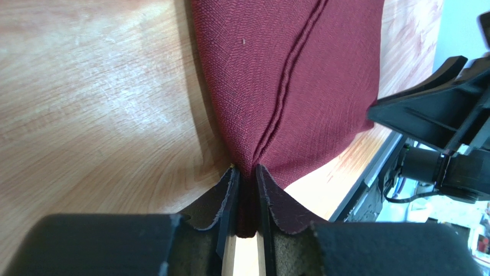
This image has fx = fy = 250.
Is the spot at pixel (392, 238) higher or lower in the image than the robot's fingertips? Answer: lower
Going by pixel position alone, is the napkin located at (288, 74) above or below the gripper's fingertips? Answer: above
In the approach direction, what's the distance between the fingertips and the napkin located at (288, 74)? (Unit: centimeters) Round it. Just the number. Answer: 6
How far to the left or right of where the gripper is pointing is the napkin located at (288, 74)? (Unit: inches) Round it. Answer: right by 1
